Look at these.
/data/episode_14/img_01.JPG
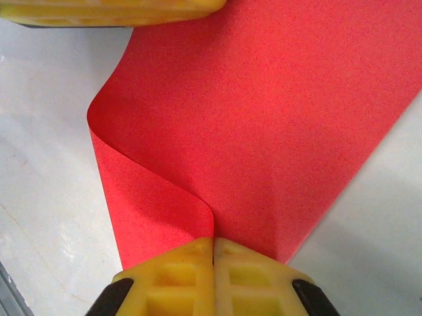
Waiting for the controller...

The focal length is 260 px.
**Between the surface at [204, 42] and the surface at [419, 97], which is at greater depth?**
the surface at [204, 42]

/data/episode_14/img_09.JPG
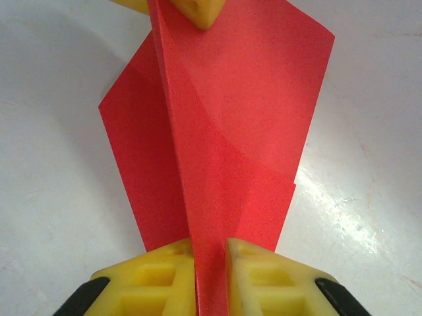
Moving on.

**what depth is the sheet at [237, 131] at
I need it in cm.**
approximately 12.2 centimeters

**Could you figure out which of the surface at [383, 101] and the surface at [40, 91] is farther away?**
the surface at [383, 101]

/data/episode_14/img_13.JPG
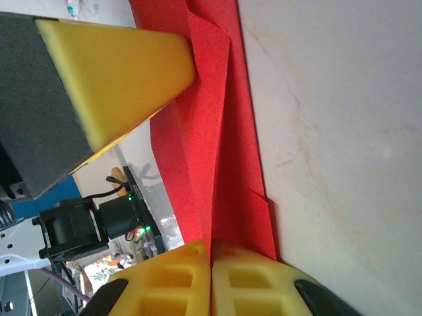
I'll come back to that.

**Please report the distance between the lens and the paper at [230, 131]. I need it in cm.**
approximately 7.4 centimeters

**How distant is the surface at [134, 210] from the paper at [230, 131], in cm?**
approximately 37.9 centimeters

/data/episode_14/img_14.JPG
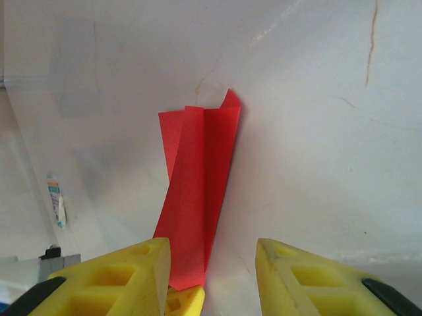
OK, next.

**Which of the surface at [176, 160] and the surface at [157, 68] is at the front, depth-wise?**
the surface at [176, 160]

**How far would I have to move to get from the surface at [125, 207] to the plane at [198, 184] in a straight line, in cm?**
approximately 16.7 centimeters

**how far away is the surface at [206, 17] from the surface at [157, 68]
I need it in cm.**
approximately 6.2 centimeters

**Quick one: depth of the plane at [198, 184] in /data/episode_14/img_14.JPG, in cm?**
approximately 17.8 centimeters

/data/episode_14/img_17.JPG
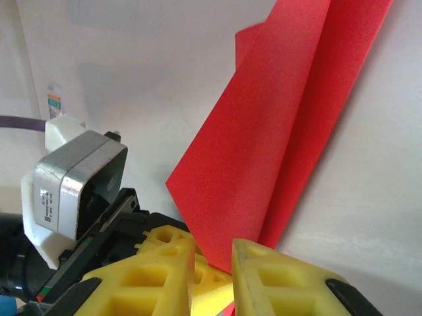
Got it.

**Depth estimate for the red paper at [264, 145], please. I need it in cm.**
approximately 11.7 centimeters

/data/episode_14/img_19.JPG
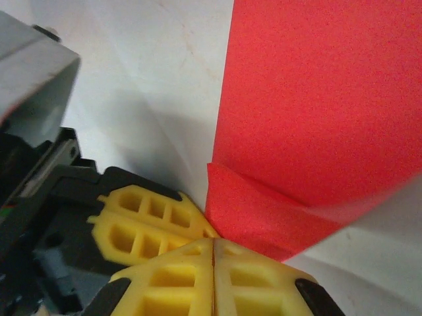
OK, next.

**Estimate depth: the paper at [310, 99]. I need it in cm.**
approximately 8.1 centimeters

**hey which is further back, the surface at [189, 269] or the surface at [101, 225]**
the surface at [101, 225]

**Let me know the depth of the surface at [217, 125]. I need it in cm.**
approximately 11.1 centimeters

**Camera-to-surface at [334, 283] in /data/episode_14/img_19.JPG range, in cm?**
approximately 9.3 centimeters

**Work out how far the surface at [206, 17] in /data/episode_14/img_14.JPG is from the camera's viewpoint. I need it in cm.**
approximately 15.6 centimeters

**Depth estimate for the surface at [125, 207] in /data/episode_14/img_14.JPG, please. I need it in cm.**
approximately 31.0 centimeters

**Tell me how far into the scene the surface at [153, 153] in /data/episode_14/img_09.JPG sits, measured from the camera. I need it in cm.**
approximately 11.4 centimeters

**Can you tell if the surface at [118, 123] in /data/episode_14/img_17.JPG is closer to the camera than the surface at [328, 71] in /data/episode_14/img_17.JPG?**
no

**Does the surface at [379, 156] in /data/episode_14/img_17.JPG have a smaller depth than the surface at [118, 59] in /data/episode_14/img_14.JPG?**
yes

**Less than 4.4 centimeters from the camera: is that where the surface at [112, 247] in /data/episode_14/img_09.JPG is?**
no

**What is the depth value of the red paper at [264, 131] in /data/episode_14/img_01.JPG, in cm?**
approximately 8.2 centimeters

